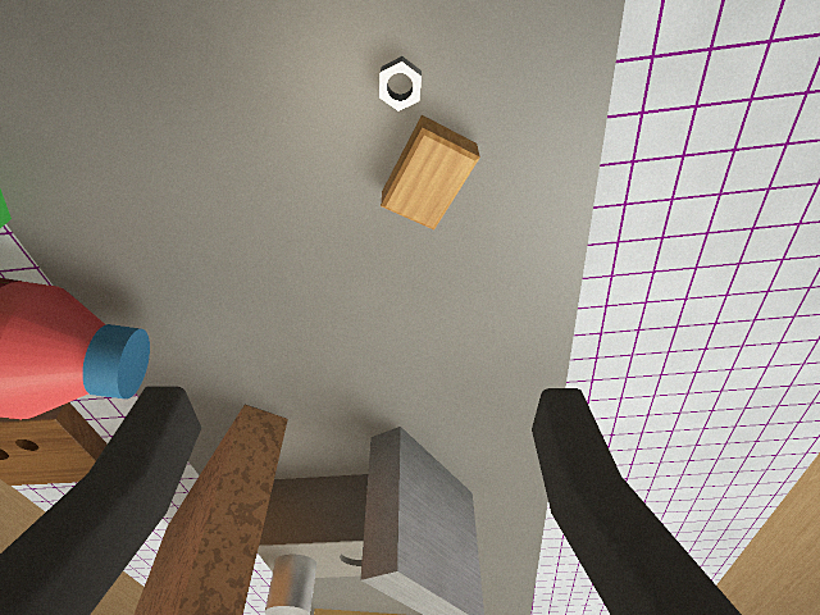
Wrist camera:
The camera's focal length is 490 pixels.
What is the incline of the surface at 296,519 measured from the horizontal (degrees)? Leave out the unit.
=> 90
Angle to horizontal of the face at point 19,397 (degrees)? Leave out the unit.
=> 32
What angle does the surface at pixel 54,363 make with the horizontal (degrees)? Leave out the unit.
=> 49
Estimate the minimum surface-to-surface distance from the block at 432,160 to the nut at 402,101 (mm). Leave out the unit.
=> 6
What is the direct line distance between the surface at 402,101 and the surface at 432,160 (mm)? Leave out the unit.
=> 20
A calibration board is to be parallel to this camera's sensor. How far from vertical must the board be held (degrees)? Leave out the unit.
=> 49
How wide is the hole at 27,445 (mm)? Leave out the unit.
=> 12
